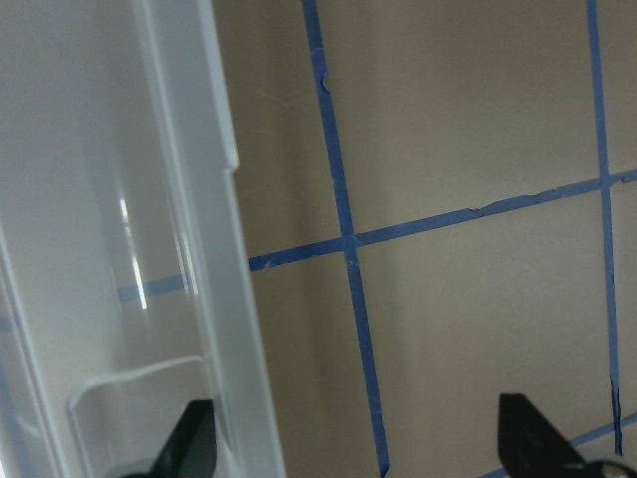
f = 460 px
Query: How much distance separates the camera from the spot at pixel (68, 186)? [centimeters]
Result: Roughly 28.6 cm from the viewpoint.
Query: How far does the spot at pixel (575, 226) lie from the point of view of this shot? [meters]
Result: It's about 0.399 m away.
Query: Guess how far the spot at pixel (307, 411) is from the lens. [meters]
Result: Somewhere near 0.352 m.
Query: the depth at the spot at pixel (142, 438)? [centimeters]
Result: Depth: 31.7 cm.
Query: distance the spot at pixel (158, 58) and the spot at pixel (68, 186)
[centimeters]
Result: Somewhere around 9.8 cm.
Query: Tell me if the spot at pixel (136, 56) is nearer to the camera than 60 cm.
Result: Yes.
